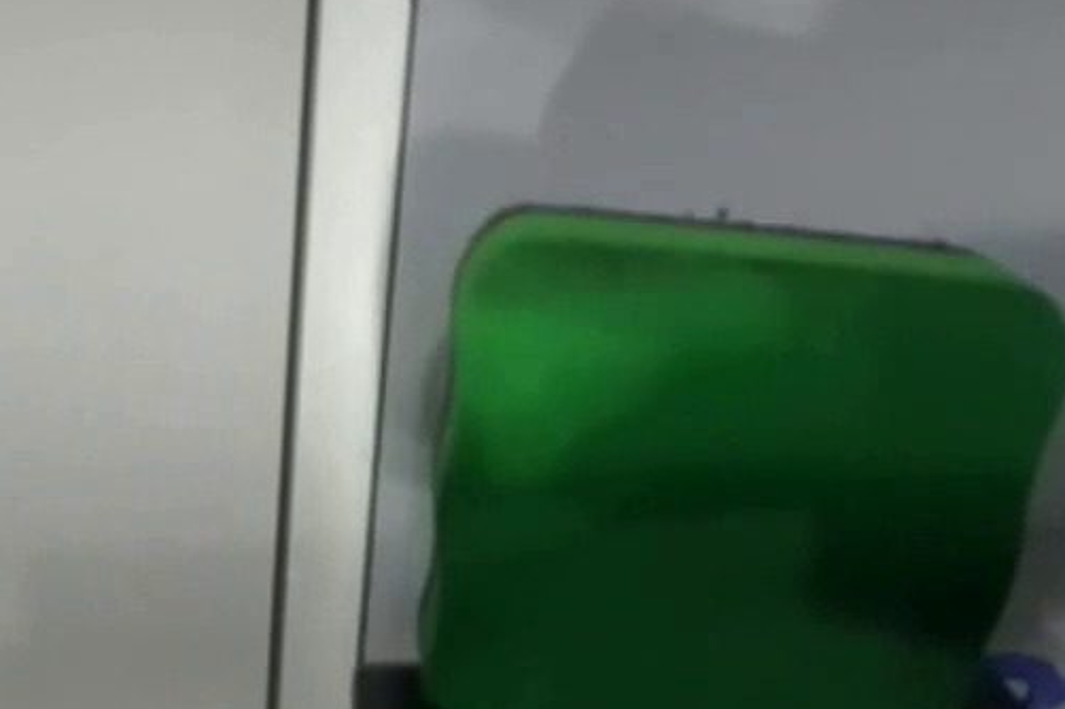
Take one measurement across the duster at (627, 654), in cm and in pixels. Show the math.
Physical span ≈ 5.5 cm
Edges: (421, 632), (968, 692)
Span in pixels = √((968 - 421)² + (692 - 632)²) = 550 px
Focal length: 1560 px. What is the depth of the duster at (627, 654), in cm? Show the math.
Distance = focal length · physical span / span in pixels = 1560 · 5.5 / 550 = 15.6 cm
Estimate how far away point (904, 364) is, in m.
0.149
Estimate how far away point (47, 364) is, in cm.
22.1
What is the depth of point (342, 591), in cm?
22.2
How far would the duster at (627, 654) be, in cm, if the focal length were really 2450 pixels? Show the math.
Distance = focal length · physical span / span in pixels = 2450 · 5.5 / 550 = 24.5 cm
